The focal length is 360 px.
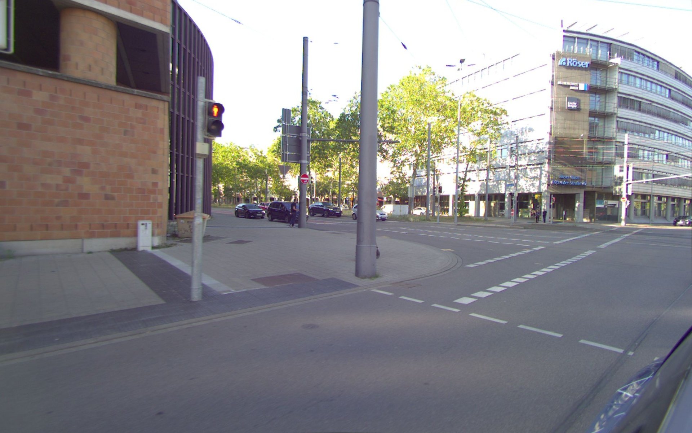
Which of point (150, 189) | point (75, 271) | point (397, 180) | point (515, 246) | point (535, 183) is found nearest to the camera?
point (75, 271)

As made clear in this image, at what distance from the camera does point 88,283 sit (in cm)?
650

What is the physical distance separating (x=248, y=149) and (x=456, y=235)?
1924 inches

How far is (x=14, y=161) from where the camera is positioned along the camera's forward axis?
343 inches

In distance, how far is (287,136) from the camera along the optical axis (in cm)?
2239

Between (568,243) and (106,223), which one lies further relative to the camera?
(568,243)

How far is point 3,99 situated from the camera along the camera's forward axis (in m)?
8.53

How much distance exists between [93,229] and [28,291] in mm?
4378

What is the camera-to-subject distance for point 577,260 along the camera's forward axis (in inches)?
432

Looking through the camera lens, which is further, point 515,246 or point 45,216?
point 515,246

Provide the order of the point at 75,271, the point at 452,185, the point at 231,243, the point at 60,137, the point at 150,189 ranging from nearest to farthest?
the point at 75,271
the point at 60,137
the point at 150,189
the point at 231,243
the point at 452,185

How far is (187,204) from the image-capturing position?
2130cm

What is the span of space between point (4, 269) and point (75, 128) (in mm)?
3902

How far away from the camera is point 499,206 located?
58.3m

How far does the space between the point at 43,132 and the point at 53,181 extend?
1.19 meters

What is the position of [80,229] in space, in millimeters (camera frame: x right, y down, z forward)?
(-7029, 444, 9630)

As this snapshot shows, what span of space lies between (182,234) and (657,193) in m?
67.5

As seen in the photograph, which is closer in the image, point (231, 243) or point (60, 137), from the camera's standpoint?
point (60, 137)

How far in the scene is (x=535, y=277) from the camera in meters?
8.00

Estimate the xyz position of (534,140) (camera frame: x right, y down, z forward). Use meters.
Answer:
(27.03, -9.64, 50.01)

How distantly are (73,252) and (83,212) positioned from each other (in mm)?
1053

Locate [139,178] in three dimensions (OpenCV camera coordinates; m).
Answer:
(-5.96, -0.95, 10.55)

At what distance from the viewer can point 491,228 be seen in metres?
24.1
